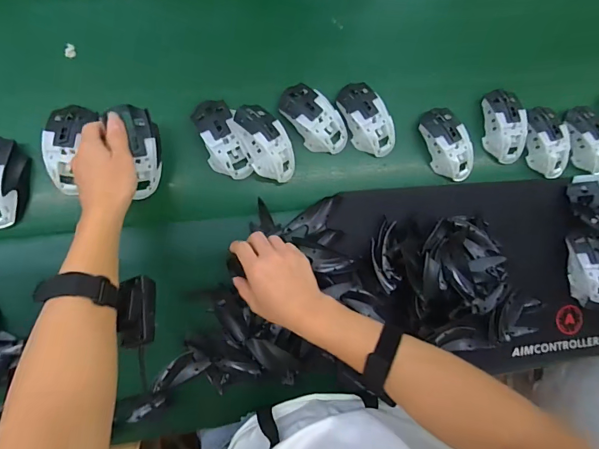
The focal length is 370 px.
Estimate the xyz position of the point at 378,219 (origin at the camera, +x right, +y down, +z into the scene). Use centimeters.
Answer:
(11.8, -0.7, 54.7)

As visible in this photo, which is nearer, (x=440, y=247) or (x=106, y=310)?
(x=106, y=310)

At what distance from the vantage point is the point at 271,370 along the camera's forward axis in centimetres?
51.4

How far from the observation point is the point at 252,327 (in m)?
0.528

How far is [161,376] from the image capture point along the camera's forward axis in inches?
20.09

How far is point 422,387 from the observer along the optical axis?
359 mm

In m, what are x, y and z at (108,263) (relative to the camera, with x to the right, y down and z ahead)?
(-0.188, 0.039, 0.362)

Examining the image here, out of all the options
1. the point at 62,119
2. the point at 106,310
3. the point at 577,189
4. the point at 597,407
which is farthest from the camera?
the point at 597,407

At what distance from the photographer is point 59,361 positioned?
291mm

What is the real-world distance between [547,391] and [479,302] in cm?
45.6

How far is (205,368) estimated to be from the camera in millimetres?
515

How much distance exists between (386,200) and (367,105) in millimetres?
143

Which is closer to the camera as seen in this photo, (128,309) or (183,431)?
(128,309)

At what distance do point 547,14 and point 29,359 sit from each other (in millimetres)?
911

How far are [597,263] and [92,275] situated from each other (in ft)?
2.256

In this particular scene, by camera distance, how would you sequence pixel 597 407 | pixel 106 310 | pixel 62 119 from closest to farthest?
pixel 106 310, pixel 62 119, pixel 597 407

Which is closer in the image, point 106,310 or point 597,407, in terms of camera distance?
point 106,310

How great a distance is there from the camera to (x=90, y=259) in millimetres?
347

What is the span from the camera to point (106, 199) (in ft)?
1.258

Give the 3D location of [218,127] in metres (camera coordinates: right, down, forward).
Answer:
(-0.111, -0.132, 0.501)

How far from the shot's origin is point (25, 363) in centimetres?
28.5

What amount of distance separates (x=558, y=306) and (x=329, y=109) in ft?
1.633

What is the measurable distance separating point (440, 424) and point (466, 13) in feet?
2.228
